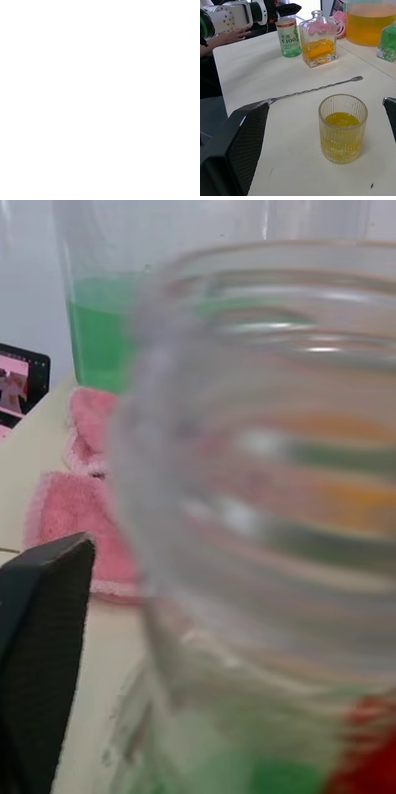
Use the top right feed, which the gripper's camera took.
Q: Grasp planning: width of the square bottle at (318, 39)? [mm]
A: Around 100 mm, I'd say.
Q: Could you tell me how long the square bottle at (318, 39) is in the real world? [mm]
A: It measures roughly 146 mm.
